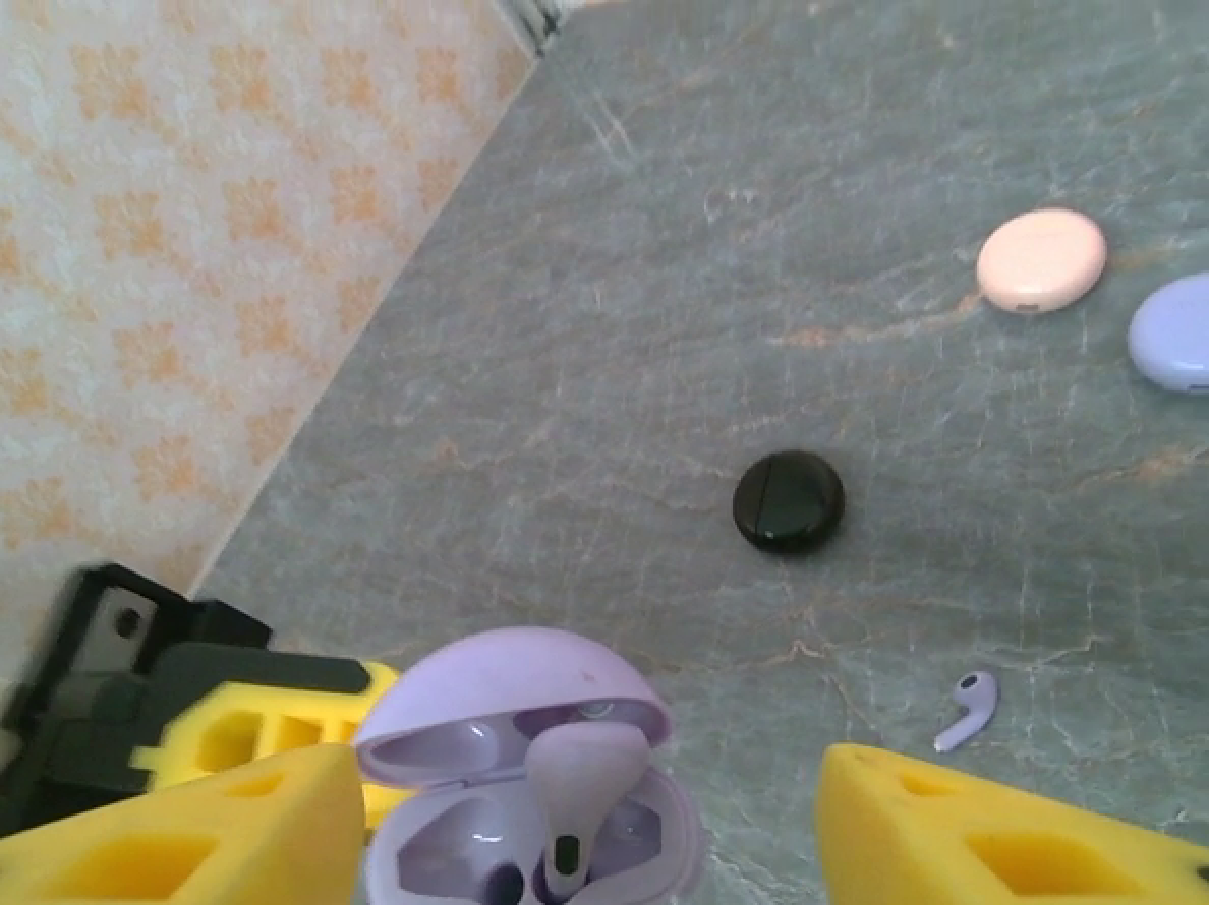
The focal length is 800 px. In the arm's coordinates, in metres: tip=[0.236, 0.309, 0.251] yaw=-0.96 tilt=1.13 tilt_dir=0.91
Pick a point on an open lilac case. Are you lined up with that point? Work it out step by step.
Open lilac case: at (507, 694)
Going straight down, the gripper lands at: (681, 816)
Error right in the image ≈ -0.016 m
Error up in the image ≈ 0.014 m
Image right, in the arm's axes = (cos(yaw), sin(yaw)) = (cos(-0.96), sin(-0.96)) = (0.574, -0.819)
Image up, in the arm's axes = (-sin(yaw), cos(yaw)) = (0.819, 0.574)
Move = error right × image right + error up × image up = -0.016 × (0.574, -0.819) + 0.014 × (0.819, 0.574) = (0.002, 0.021) m
New position = tip + move = (0.236, 0.309) + (0.002, 0.021) = (0.238, 0.330) m
Length of the move = √(0.002² + 0.021²) = 0.021 m
Lined up (within 0.02 m)? 0.021 ≥ 0.02, so no
